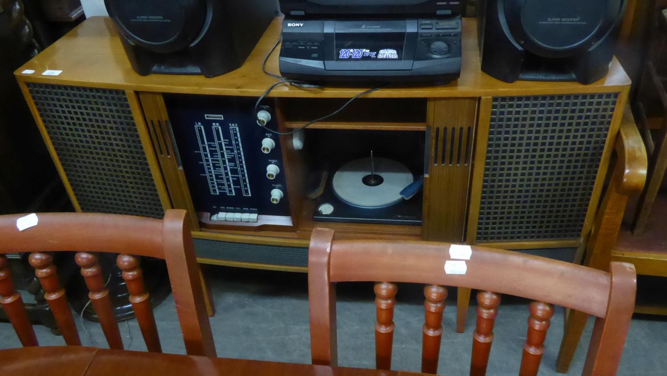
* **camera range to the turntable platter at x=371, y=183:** 243 cm
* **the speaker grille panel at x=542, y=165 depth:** 205 cm
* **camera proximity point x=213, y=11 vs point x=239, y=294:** Point x=213, y=11
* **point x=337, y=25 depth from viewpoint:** 195 cm
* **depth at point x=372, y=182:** 243 cm
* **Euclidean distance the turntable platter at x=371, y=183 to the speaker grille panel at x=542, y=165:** 56 cm
